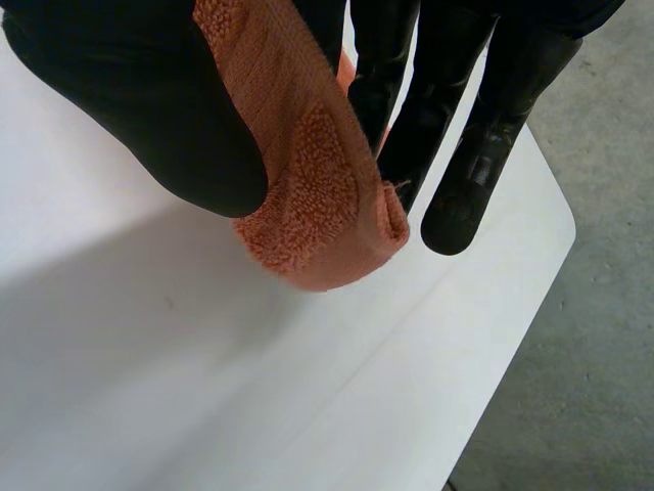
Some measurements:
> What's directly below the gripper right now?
A white tabletop is below the gripper.
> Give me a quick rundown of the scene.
A black robotic hand is holding an orange-pink terry cloth above a white table with a rounded corner. Bare grey floor, which looks like concrete, shows past the table edge on the right.
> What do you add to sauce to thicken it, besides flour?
A cornstarch slurry.
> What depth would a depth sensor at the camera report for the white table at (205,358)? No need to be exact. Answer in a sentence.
It's roughly 10in from the lens.
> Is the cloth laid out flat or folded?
It's folded over and bunched in the hand, not laid flat.
